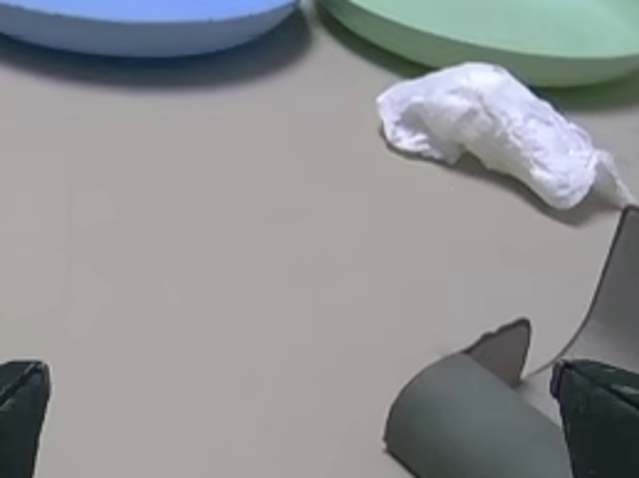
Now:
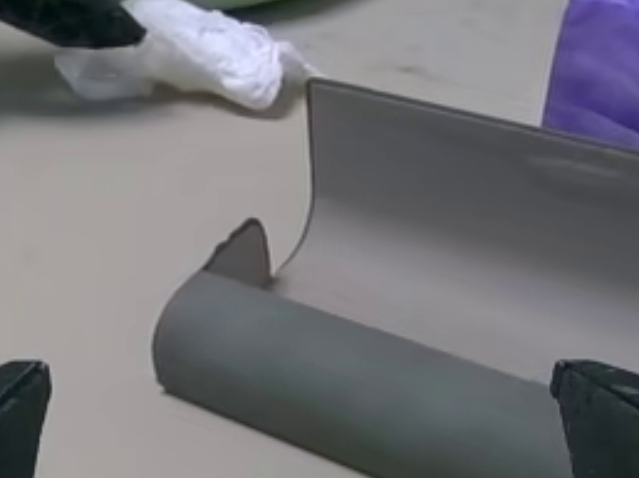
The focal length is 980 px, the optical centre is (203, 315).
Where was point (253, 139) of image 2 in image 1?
[544, 237]
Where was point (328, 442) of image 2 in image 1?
out of view
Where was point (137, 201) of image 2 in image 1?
[411, 260]
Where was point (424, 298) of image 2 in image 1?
out of view
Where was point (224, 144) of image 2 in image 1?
[510, 233]
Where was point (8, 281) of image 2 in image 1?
[271, 293]
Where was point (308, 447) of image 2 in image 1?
out of view
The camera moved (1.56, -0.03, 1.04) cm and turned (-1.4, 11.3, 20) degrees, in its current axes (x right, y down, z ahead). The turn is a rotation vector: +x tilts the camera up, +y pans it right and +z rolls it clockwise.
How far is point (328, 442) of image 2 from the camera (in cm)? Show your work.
Same point in image 1: out of view, so can't triangulate
Depth by eye ≈ 22.6 cm
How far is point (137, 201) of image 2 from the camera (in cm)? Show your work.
Same point in image 1: (411, 260)
Lens distortion: small
Without the rotation = (411, 260) rotated by (1.4, -11.3, -20) degrees = (184, 204)
Disparity in x = 184 - 137 = 47 px
Pixels from centre = 184 - 203 = -19 px
Depth = (focal length · move right - pixels from centre · move ahead) / disparity = (980 · 1.56 - (-19) · 1.04) / 47 = (1528.8 - (-19.76)) / 47 = 1548.56 / 47 = 32.9 cm
